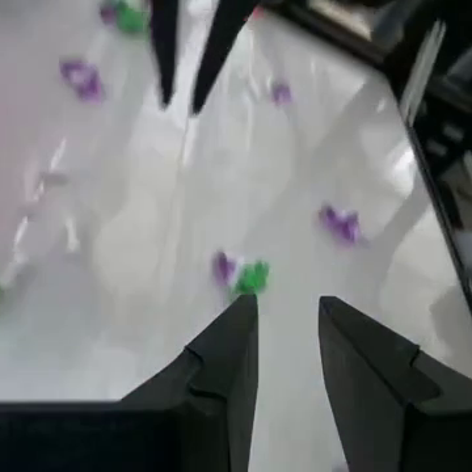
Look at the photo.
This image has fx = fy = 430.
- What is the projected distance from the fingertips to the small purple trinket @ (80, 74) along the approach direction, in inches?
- 10.8 in
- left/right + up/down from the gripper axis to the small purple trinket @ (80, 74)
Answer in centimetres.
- left: 15.1 cm and up: 6.5 cm
